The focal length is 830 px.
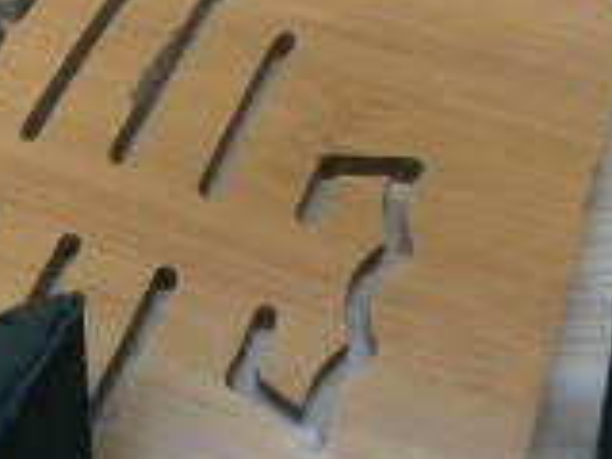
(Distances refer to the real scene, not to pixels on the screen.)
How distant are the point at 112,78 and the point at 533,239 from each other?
7.2 cm

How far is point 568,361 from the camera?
4.51 inches

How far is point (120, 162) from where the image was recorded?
133mm

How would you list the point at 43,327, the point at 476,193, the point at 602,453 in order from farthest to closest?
the point at 476,193
the point at 602,453
the point at 43,327

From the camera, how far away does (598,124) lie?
0.13 meters

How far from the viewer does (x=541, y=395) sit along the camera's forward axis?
0.11 metres

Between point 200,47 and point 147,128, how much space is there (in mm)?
18

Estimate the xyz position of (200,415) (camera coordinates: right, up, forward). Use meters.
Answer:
(-0.014, -0.025, 0.109)

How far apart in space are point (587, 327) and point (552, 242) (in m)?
0.01

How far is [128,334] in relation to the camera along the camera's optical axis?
11.5 centimetres

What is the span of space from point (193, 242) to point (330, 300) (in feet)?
0.07

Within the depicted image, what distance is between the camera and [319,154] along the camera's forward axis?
131mm

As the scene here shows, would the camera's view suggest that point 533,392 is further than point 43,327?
Yes

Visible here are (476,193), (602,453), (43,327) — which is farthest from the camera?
(476,193)

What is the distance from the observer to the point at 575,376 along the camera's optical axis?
113mm

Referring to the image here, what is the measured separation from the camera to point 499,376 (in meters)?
0.11

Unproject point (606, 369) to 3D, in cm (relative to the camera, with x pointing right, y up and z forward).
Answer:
(4.1, -1.9, 11.4)

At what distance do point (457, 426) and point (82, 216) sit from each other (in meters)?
0.06

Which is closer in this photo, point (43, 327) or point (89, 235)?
point (43, 327)

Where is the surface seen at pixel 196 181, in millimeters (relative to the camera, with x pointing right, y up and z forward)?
(-17, 7, 128)

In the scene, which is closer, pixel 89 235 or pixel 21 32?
pixel 89 235

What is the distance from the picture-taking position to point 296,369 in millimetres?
112

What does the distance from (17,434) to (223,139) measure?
73 mm
